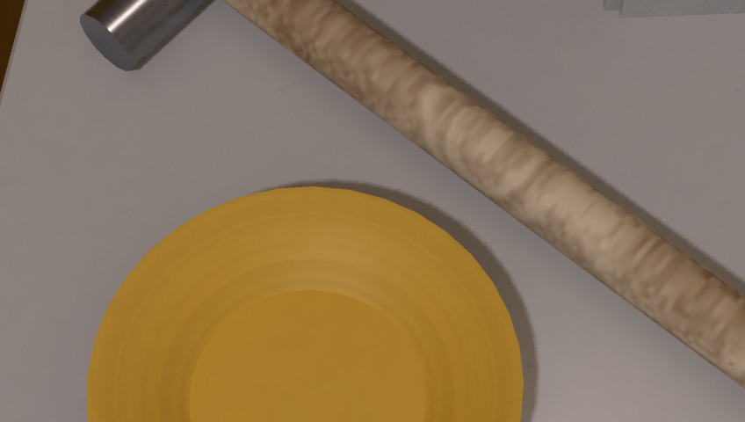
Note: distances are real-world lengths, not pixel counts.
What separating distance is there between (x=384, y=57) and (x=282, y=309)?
0.319 ft

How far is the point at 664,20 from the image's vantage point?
63.2 centimetres

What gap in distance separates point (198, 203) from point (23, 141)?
0.070m

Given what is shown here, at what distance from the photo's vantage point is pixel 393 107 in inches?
23.33

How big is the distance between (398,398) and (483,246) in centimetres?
6.6

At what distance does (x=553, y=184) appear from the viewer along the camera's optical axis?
57.1 cm

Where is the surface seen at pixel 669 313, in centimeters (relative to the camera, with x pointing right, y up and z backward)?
(9.8, -3.4, -55.5)

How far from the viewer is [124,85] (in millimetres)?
622

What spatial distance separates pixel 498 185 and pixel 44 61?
0.589ft

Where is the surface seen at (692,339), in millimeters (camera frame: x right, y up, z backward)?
(106, -42, -554)

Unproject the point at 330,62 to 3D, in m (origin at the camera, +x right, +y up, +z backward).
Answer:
(-0.015, 0.053, -0.602)

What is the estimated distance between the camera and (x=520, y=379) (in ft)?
1.781

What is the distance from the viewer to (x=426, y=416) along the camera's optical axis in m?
0.555

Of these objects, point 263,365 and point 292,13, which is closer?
point 263,365

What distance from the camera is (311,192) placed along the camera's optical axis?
57.6 centimetres

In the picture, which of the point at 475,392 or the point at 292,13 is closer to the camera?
the point at 475,392

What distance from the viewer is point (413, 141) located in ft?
1.962

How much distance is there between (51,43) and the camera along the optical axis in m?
0.631

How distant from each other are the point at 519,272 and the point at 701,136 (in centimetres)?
8.7

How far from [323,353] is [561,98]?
13.4cm
